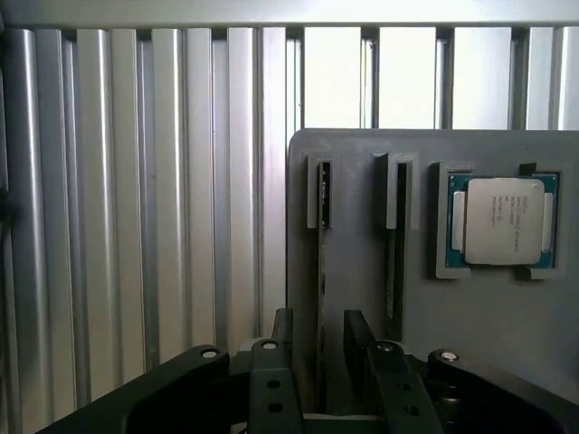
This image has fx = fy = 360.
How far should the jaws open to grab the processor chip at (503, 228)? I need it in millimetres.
38 mm.

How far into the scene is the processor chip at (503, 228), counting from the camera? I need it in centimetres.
17.1 cm.

